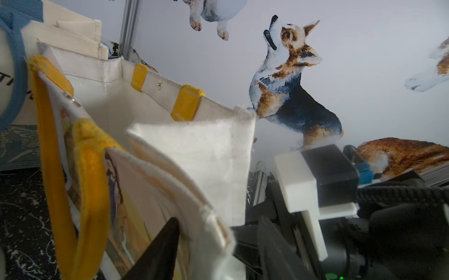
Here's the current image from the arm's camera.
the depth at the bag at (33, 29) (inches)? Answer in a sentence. The bag at (33, 29) has a depth from the camera of 7.2in.
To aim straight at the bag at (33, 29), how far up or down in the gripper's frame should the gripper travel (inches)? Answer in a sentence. Viewed through the wrist-mounted camera, the bag at (33, 29) is displaced vertically from the gripper's boresight by 4.3in up.
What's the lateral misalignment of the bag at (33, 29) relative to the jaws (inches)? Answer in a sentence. The arm's lateral step to align the jaws with the bag at (33, 29) is 8.6in to the left.
